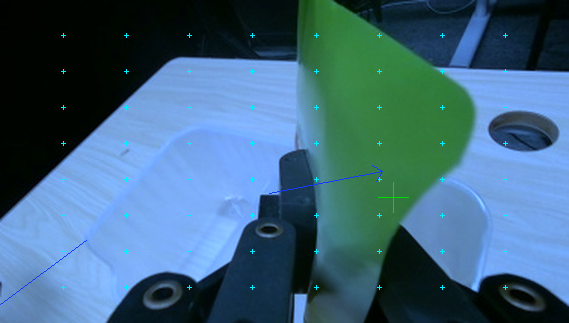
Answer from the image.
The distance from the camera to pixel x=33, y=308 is 32.1 cm.
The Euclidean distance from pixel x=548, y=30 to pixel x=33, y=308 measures 167.5 cm.
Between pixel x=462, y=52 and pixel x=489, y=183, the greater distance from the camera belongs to pixel x=462, y=52.
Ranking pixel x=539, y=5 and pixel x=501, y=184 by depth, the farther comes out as pixel x=539, y=5.
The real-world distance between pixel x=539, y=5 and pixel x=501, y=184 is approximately 154.8 cm.
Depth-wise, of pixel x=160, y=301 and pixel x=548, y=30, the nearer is pixel x=160, y=301.
